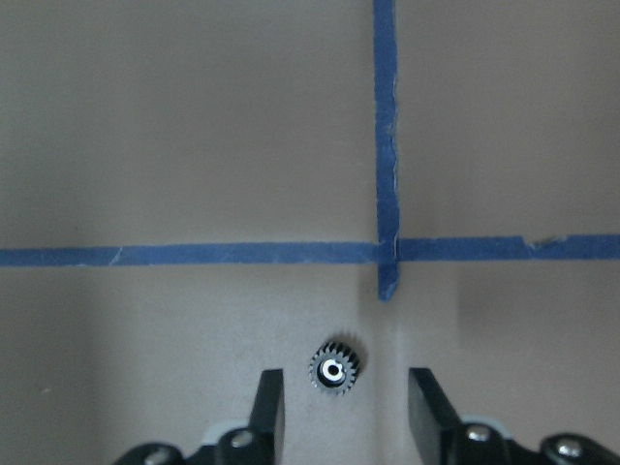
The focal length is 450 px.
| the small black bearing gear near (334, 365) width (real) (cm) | 2.1 |
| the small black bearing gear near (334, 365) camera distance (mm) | 206 |
